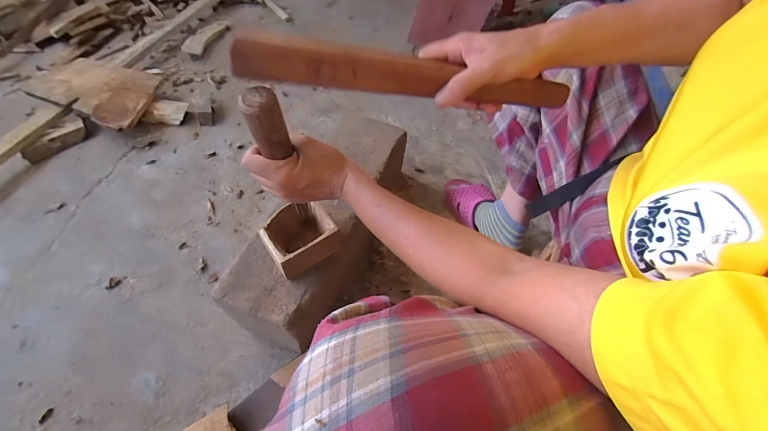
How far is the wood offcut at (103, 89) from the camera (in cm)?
89.8
